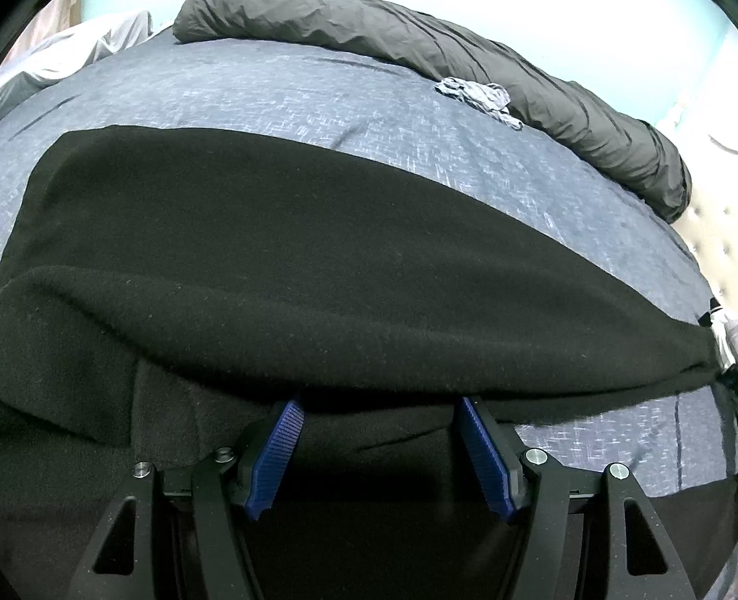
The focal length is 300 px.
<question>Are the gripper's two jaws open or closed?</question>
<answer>The two jaws are open, with a gap between them.</answer>
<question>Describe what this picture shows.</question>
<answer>A gripper with two blue-padded jaws is over a black piece of fabric spread on a bed with a blue-grey patterned cover, with a long dark rolled bundle along the far side and a tufted cream headboard at the right.</answer>
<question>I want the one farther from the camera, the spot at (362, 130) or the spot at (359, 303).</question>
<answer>The spot at (362, 130) lies farther out.</answer>
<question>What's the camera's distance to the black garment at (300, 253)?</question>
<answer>That's 5.0 in.</answer>
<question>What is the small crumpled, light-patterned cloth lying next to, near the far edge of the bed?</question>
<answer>A long dark rolled bundle</answer>
